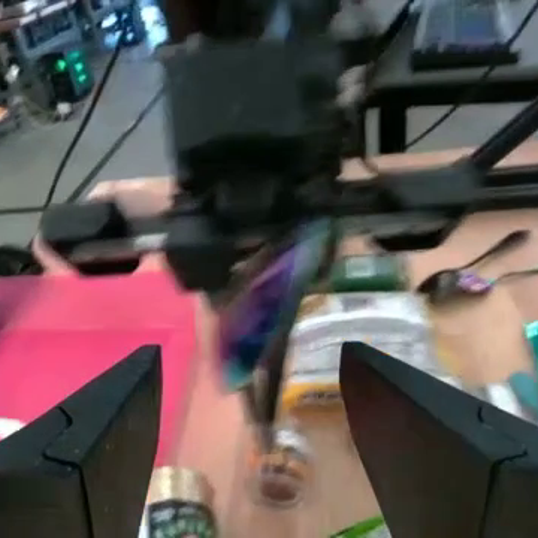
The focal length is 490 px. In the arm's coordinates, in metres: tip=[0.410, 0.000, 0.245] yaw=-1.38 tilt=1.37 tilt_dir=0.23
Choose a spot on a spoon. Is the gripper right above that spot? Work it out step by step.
Spoon: pixel (443, 281)
Where the gripper would land: below the image
Error right in the image ≈ 0.187 m
Error up in the image ≈ 0.309 m
Image right, in the arm's axes = (cos(yaw), sin(yaw)) = (cos(-1.38), sin(-1.38)) = (0.190, -0.982)
Image up, in the arm's axes = (-sin(yaw), cos(yaw)) = (0.982, 0.190)
Move = error right × image right + error up × image up = 0.187 × (0.190, -0.982) + 0.309 × (0.982, 0.190) = (0.339, -0.125) m
Goal = tip + move = (0.410, 0.000) + (0.339, -0.125) = (0.749, -0.125) m
Distance to move = √(0.339² + (-0.125)²) = 0.361 m
Lined up (within 0.02 m)? 0.361 ≥ 0.02, so no
